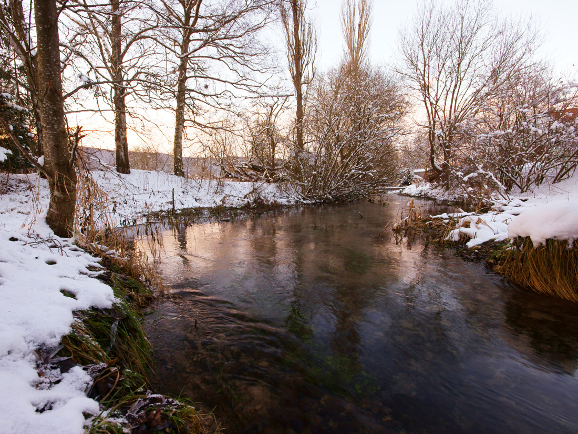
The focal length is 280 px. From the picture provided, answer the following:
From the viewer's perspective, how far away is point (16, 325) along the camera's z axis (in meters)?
1.56

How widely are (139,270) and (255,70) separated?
12.7 m

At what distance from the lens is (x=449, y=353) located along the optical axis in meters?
3.17

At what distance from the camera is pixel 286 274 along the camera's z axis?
17.5ft

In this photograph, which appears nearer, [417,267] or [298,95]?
[417,267]

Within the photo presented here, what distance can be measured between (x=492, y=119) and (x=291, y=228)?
9.63 m

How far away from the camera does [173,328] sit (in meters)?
3.31

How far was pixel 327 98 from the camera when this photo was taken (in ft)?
44.7

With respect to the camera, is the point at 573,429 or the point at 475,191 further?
the point at 475,191

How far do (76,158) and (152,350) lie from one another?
9.66 feet

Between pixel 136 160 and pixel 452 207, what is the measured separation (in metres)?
16.7

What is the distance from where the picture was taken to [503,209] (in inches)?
300

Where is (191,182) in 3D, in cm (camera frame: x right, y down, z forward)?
(-489, -169, 1369)

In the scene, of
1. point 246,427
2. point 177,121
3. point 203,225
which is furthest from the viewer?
point 177,121

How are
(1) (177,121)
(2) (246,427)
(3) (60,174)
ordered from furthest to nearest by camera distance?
(1) (177,121)
(3) (60,174)
(2) (246,427)

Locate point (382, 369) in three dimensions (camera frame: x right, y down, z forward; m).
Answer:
(0.94, 1.55, 2.87)

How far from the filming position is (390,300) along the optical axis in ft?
14.2

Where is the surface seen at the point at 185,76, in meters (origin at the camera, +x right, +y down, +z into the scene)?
(-4.80, -6.46, 12.80)

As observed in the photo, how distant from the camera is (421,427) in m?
2.24

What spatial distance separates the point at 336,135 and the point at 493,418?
12.1 meters

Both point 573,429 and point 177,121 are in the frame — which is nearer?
point 573,429

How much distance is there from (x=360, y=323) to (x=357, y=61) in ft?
67.6

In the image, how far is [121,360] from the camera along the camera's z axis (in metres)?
2.17
